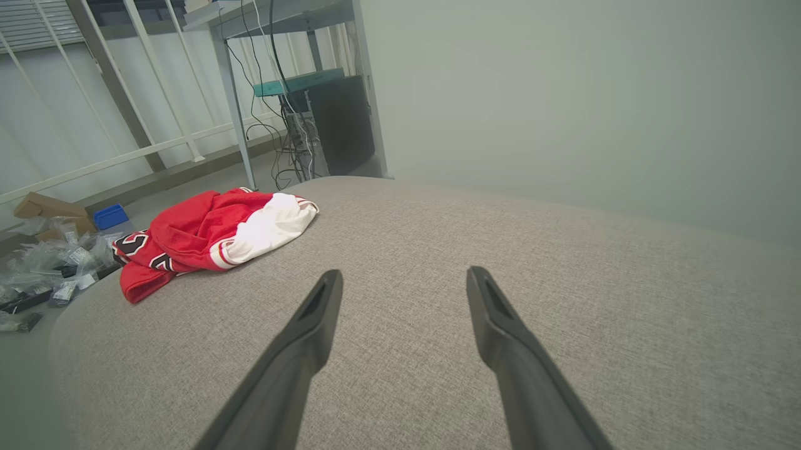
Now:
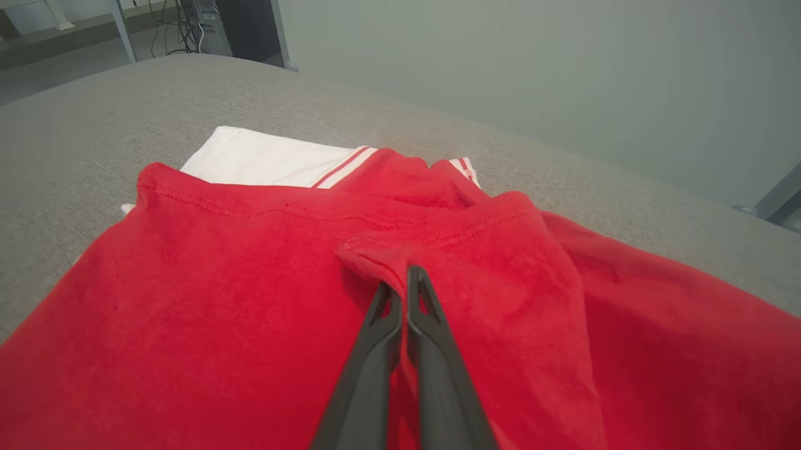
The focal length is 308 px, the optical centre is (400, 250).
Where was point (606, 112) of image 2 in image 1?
[694, 182]
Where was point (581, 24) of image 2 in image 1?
[654, 115]
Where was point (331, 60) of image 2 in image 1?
[423, 167]
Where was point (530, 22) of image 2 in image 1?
[605, 119]
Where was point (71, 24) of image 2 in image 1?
[203, 157]
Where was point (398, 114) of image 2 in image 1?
[520, 207]
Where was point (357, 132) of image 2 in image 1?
[496, 224]
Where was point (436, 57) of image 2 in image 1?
[519, 155]
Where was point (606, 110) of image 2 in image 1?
[694, 181]
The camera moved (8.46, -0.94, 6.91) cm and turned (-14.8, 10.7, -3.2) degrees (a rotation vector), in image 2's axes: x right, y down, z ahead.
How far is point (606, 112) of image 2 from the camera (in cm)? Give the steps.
Same point in image 1: (694, 182)
Lens distortion: too large to triangulate
Depth by eye: about 46.6 cm
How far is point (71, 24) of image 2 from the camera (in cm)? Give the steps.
Same point in image 1: (203, 157)
Lens distortion: too large to triangulate
Depth by eye: about 137.8 cm
